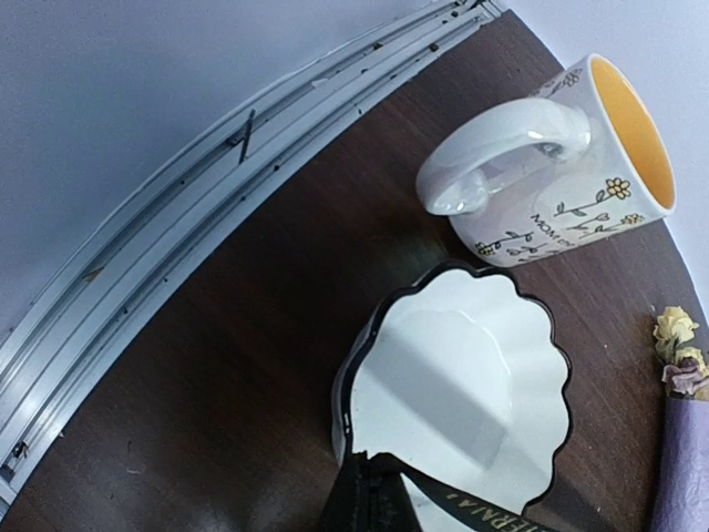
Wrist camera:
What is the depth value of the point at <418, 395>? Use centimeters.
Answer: 17.6 centimeters
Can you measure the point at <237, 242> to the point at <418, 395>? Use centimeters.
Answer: 11.4 centimeters
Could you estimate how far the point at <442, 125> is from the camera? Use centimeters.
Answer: 24.4 centimeters
